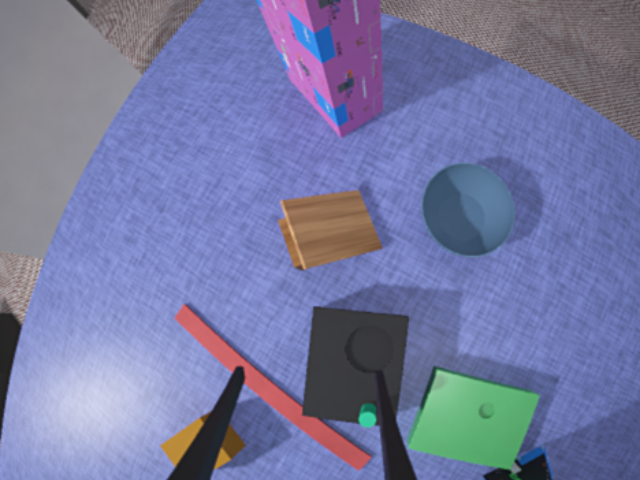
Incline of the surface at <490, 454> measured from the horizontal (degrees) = 0
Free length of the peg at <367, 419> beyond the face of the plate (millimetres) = 26
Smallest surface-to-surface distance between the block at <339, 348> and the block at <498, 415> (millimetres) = 21
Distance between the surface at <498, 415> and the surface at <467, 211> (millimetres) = 199
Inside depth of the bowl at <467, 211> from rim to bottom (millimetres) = 31
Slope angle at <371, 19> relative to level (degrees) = 90
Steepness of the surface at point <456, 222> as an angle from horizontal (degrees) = 0
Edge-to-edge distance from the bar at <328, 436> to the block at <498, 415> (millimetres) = 38
